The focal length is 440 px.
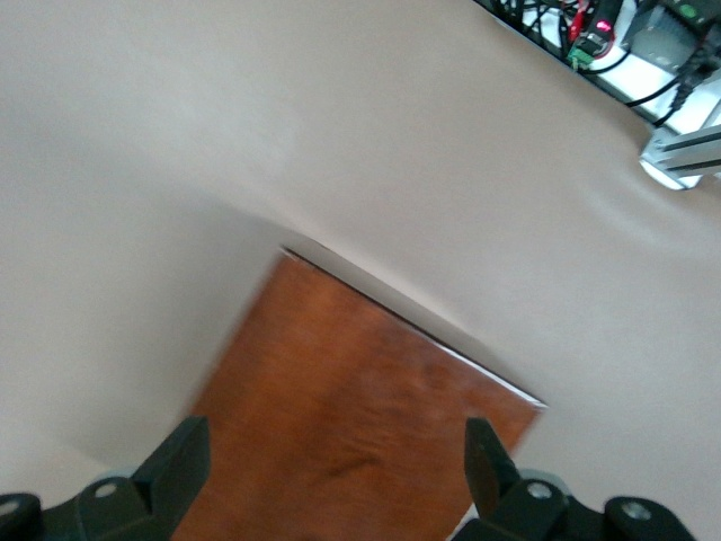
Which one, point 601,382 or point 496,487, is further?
point 601,382

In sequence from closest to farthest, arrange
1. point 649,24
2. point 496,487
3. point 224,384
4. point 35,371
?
1. point 496,487
2. point 224,384
3. point 649,24
4. point 35,371

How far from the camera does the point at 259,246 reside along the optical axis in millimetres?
563

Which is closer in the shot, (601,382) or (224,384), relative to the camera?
(224,384)

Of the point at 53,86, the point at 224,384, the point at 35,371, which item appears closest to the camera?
the point at 224,384

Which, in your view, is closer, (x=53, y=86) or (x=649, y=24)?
(x=649, y=24)

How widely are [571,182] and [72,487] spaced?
0.787m

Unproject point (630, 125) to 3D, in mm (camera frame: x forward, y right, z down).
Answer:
(556, 342, -192)

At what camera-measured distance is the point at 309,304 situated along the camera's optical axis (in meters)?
0.357

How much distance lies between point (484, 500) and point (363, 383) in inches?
9.65

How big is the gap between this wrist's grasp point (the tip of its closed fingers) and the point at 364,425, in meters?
0.216

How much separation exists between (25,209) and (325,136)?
1.286 feet

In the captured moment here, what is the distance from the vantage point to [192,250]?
562mm

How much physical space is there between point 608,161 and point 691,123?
0.099 m

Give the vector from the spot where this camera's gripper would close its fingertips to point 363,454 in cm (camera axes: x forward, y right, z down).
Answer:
(20.8, 1.0, 9.1)

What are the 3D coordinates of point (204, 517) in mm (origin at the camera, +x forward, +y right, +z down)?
(375, -138, 210)

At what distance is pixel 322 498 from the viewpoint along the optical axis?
37.6 cm

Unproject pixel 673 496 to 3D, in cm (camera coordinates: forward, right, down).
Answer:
(61.7, 44.0, 31.5)

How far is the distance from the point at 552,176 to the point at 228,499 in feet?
1.701

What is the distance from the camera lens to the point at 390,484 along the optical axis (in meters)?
0.377

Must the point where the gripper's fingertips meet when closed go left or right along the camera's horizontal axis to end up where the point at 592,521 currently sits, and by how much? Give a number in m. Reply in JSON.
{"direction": "right", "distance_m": 0.063}

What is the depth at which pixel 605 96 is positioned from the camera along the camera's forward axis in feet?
1.809

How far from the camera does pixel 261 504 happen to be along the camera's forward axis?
14.77 inches

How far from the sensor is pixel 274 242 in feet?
1.846

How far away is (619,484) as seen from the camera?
0.612 m

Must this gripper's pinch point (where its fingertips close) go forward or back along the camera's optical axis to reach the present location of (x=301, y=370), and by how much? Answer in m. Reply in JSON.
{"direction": "forward", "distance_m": 0.198}

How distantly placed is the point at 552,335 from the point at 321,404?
1.194 feet
